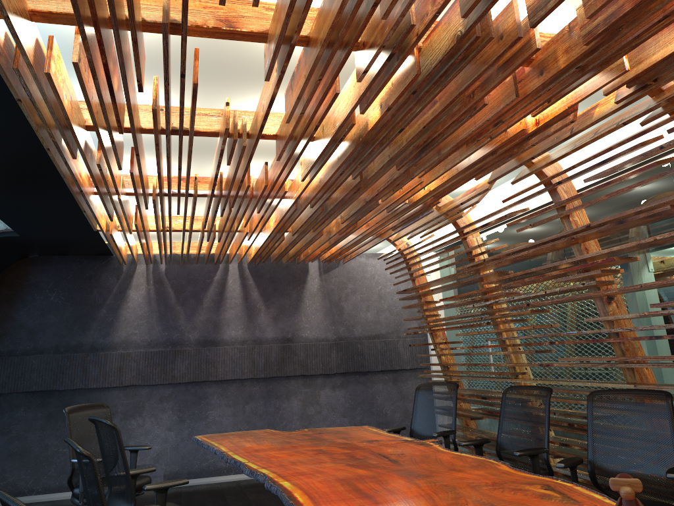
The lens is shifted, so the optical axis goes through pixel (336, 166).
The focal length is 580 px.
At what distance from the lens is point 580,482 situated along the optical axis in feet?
16.6

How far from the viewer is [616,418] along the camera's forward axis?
3.94 m

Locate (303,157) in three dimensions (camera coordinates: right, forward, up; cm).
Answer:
(-27, 467, 7)

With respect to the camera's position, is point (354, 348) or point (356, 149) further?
point (354, 348)

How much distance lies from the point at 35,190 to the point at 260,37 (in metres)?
3.17

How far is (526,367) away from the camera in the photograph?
5.89 m

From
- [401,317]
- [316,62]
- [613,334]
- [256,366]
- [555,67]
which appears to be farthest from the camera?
[401,317]

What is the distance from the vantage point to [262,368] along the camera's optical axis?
27.4 feet

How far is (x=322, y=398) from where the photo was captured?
844cm

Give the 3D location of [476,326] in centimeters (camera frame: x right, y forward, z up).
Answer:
(145, 603, -167)

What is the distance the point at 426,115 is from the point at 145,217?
3600mm

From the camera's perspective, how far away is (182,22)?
8.01ft

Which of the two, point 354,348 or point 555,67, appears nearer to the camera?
point 555,67

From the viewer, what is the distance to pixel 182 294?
27.5ft

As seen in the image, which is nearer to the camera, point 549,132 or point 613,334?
point 549,132

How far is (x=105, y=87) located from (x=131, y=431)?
6185 mm

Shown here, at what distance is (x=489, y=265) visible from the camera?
558 cm

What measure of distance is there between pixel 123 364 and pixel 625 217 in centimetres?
672

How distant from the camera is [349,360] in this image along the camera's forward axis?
8.69m

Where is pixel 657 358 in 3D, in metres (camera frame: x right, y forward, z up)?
(2.13, 3.85, -1.28)

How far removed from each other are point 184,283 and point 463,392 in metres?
4.21

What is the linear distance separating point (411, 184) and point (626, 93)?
2.11 m

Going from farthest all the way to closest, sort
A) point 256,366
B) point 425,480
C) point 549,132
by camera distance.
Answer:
point 256,366 → point 549,132 → point 425,480
